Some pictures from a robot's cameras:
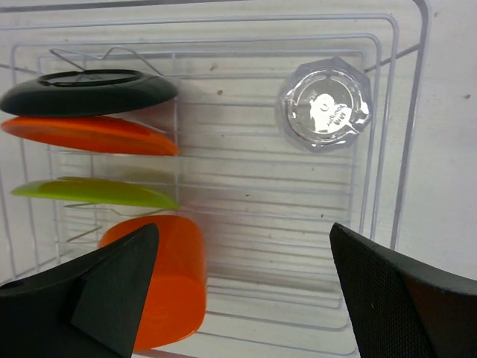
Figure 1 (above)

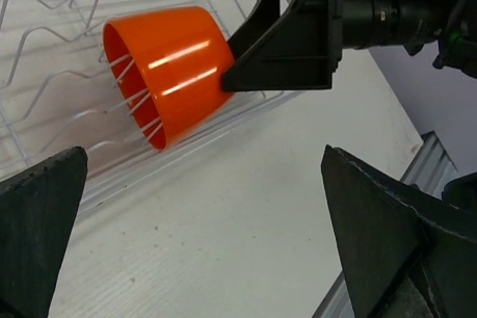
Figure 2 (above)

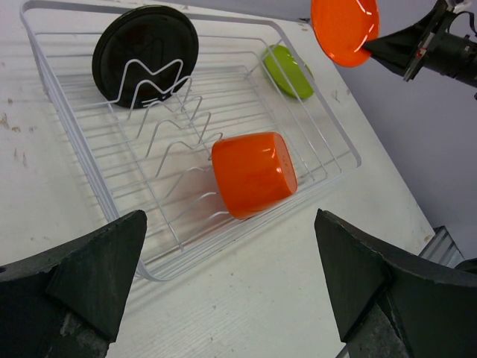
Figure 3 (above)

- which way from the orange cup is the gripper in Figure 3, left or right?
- left
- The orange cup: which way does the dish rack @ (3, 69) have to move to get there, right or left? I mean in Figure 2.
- right
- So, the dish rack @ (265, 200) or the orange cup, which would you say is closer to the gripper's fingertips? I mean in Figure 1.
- the orange cup
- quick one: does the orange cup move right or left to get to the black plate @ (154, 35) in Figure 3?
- left
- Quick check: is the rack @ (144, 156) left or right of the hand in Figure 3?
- left
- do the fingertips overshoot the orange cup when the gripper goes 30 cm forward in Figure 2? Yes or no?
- yes
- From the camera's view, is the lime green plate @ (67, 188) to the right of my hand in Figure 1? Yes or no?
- no
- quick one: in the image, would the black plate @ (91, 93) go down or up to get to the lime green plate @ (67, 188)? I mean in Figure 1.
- down
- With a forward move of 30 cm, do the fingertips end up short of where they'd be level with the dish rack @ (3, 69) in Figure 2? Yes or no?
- no
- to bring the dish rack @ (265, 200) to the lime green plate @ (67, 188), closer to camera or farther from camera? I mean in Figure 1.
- closer
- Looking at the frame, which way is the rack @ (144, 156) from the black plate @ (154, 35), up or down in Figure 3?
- down
